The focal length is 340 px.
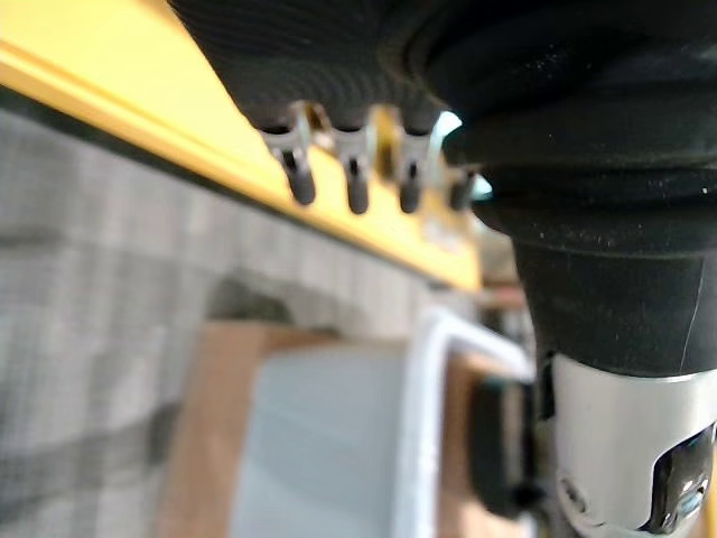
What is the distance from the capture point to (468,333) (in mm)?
426

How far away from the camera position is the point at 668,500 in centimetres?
7.2

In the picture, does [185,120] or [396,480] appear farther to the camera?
[185,120]

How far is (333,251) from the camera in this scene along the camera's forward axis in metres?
0.917

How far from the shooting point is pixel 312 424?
40.6 centimetres

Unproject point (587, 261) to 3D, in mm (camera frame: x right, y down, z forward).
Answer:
(39, -3, 61)

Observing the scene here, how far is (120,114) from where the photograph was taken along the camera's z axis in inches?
14.84

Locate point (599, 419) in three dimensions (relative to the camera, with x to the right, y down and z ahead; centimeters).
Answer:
(4.6, 2.9, 6.9)

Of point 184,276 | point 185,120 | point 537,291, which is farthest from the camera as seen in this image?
point 184,276

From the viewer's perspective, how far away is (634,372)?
0.210 ft

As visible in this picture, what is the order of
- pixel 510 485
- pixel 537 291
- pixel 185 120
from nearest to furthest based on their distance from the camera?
pixel 537 291 < pixel 510 485 < pixel 185 120

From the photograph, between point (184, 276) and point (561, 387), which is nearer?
point (561, 387)

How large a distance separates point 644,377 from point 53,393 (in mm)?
636

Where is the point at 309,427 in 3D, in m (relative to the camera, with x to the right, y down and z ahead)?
(-0.075, 0.179, 0.406)

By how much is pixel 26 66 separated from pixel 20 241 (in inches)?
9.19

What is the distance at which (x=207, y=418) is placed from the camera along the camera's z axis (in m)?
0.514

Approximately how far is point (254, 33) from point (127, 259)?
596mm

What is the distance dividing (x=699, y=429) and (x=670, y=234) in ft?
0.151

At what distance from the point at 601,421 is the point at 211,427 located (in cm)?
55.8

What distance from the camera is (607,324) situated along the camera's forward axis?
2.45 inches

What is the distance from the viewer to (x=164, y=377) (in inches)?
22.28

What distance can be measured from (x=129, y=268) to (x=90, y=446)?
265 millimetres

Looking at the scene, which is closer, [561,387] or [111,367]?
[561,387]
